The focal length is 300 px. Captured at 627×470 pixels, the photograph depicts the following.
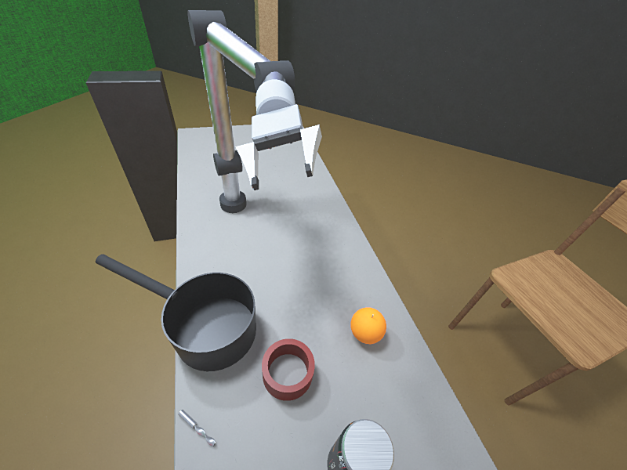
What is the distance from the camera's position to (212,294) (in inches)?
26.62

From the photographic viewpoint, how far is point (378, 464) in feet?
1.25

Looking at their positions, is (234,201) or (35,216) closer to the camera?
(234,201)

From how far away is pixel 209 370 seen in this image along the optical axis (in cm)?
57.7

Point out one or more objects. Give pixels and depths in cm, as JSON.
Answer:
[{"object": "pot", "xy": [201, 316], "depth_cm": 65.6}]

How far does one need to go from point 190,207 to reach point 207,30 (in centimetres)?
47.4

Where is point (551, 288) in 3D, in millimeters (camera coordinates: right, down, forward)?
(964, 218, 1220)

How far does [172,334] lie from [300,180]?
0.64 m

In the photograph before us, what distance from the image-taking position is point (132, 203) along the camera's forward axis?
202.1 centimetres

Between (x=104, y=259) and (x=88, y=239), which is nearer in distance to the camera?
(x=104, y=259)

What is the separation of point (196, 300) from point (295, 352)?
24.7 cm

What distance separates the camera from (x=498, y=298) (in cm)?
173.0

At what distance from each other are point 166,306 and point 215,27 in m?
0.54

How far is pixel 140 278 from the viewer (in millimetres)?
589

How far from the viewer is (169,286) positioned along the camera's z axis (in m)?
1.60

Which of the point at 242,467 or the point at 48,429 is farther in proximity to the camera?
the point at 48,429

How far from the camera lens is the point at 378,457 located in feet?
1.26

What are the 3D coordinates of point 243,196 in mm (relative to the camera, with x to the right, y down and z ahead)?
(-210, -116, 902)
